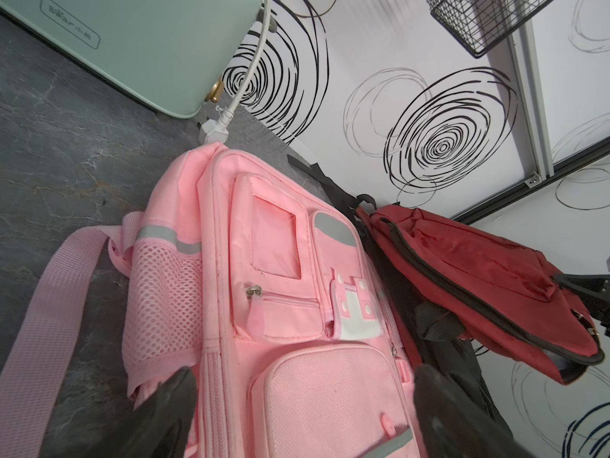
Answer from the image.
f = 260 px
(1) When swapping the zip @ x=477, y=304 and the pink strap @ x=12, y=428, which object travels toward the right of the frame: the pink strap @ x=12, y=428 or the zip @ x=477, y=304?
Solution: the pink strap
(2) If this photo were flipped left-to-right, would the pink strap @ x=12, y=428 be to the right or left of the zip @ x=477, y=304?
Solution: right
